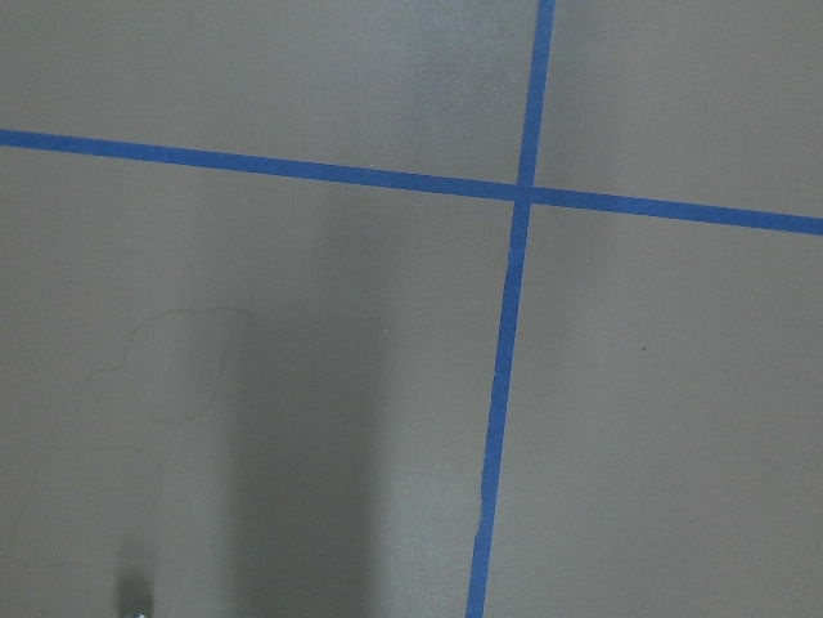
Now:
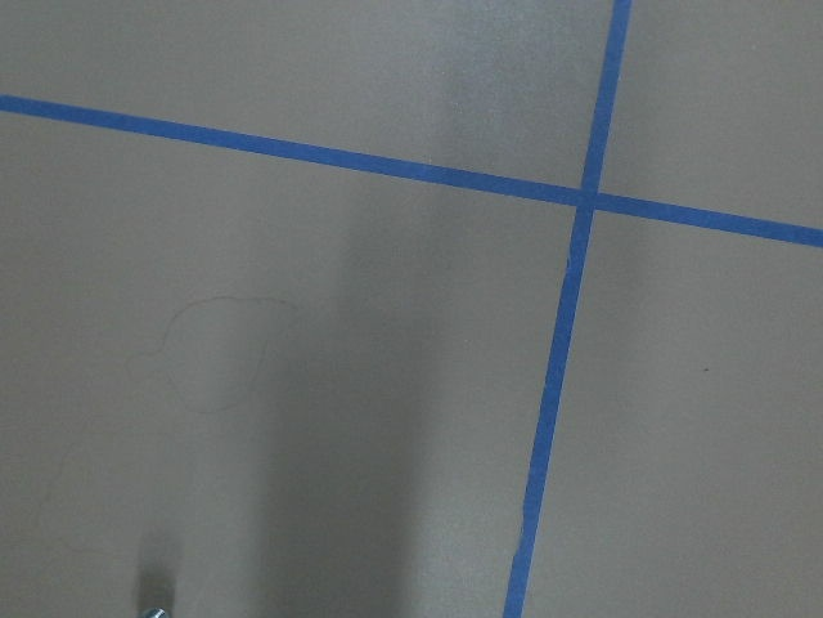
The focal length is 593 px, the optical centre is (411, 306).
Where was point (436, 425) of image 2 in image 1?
[394, 419]
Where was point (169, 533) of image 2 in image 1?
[143, 541]
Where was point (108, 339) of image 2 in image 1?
[69, 358]
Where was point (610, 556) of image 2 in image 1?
[564, 530]
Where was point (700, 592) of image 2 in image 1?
[649, 556]
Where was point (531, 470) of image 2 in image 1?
[486, 454]
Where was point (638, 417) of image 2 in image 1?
[583, 398]
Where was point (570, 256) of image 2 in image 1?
[511, 249]
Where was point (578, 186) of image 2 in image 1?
[514, 181]
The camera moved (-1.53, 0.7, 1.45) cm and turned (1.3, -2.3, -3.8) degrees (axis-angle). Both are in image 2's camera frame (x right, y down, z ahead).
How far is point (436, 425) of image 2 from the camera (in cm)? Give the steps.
In image 1: (394, 419)
Lens distortion: small
Corrected for the turn = (394, 419) rotated by (-1.3, 2.3, 3.8) degrees = (410, 432)
Disparity in x = 410 - 436 = -26 px
Pixels from centre = 410 - 411 = -1 px
Depth = (focal length · move right - pixels from centre · move ahead) / disparity = (593 · (-1.53) - (-1) · 1.45) / (-26) = (-907.29 - (-1.45)) / (-26) = -905.84 / (-26) = 34.8 cm
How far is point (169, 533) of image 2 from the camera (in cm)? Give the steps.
In image 1: (143, 541)
Lens distortion: small
Corrected for the turn = (143, 541) rotated by (-1.3, 2.3, 3.8) degrees = (154, 535)
Disparity in x = 154 - 169 = -15 px
Pixels from centre = 154 - 411 = -257 px
Depth = (focal length · move right - pixels from centre · move ahead) / disparity = (593 · (-1.53) - (-257) · 1.45) / (-15) = (-907.29 - (-372.65)) / (-15) = -534.64 / (-15) = 35.6 cm
